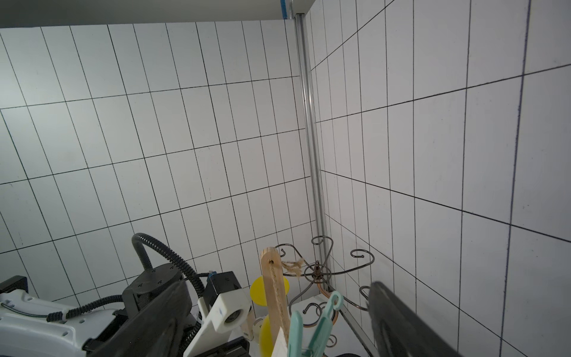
Q1. In gripper-forward terms, how far away is the wooden post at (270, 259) from the tips?
A1. ~0.127 m

Q2. How far do I need to slide sideways to line up with the wooden post?
A2. left: 0.011 m

